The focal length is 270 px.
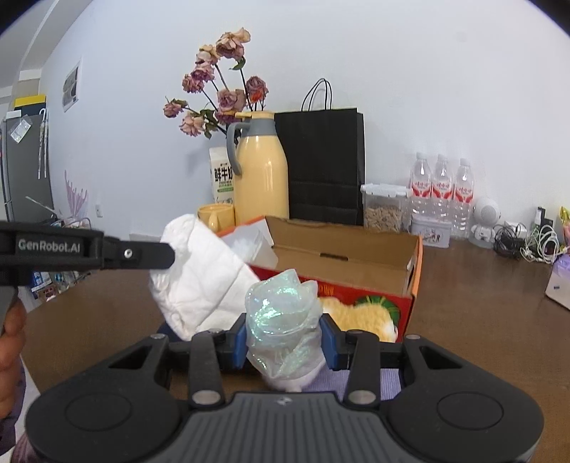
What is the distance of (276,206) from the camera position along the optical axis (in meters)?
0.632

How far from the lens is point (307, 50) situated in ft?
2.082

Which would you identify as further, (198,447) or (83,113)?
(83,113)

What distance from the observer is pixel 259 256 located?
0.370 m

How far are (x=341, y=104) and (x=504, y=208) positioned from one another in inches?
22.38

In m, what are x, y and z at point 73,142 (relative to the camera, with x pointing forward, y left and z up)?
(1.365, 1.587, 0.859)

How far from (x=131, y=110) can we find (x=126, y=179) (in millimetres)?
372

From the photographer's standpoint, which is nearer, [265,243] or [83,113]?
[265,243]

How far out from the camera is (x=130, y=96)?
98.6 cm

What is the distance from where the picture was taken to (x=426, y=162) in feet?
2.011

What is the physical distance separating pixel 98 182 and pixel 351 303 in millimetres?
1715

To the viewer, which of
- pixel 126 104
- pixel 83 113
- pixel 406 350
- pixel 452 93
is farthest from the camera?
pixel 83 113

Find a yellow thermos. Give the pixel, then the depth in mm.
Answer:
(262, 171), 590 mm

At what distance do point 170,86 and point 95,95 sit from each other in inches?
30.93

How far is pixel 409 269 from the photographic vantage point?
0.439m

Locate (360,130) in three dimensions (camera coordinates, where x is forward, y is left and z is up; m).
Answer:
(0.604, -0.192, 0.325)

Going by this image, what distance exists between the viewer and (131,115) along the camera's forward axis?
1025 mm

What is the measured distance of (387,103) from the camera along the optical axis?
0.615 m

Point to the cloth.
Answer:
(203, 278)
